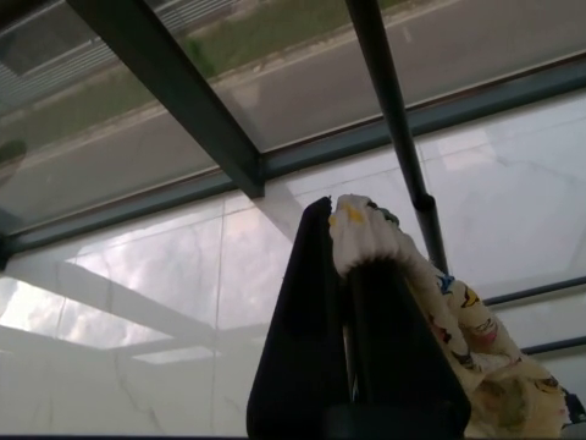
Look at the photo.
Query: If I'm looking through this camera, how far away is the surface at (517, 115) (metres)? Round it. Answer in JSON.
Result: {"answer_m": 1.2}
Query: the depth at the surface at (217, 103) (metres)? Round it. Answer in JSON.
Result: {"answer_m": 1.2}
Query: Measure how far the surface at (17, 88) and the surface at (65, 403) are from each other. [metres] Round it. Answer in JSON.
Result: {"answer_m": 1.0}
Query: Looking at this photo, what's the depth of the surface at (219, 418) (metres)? Round it. Answer in JSON.
Result: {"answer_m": 1.1}
Query: For this image, is the camera closer to the surface at (437, 130) or not, when compared with the surface at (17, 88)? Answer in JSON.
Result: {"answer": false}
